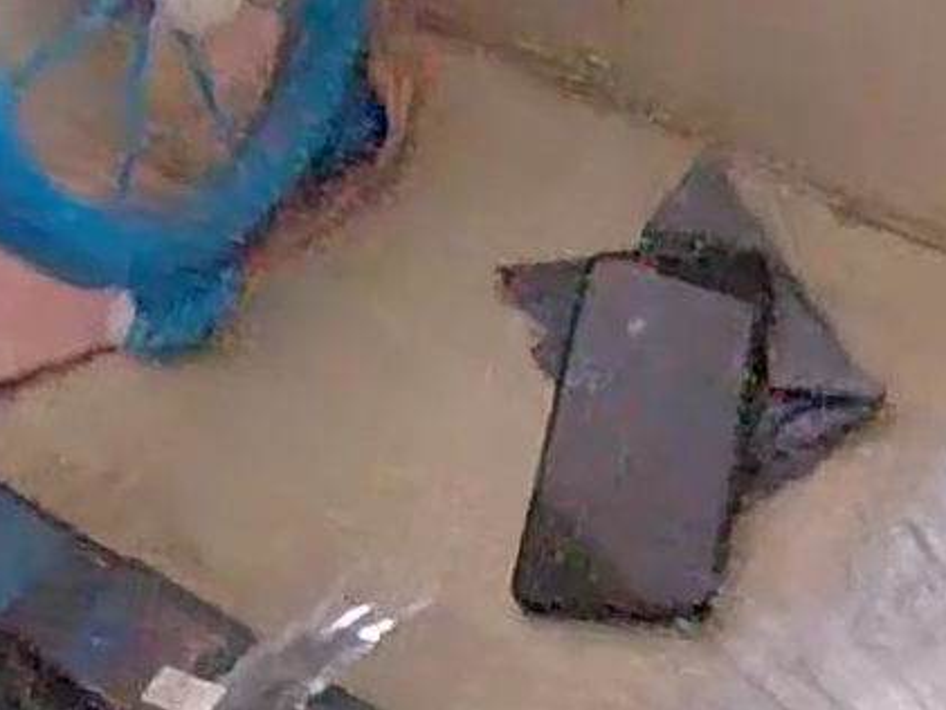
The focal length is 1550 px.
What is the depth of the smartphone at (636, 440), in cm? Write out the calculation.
Opposite edges: (674, 267), (600, 626)
True span across the line of sight: about 14.0 cm
Apparent span = sqrt((674 - 600)^2 + (626 - 267)^2) = 367 px
Distance = focal length * true span / apparent span = 1550 * 14.0 / 367 = 59.1 cm
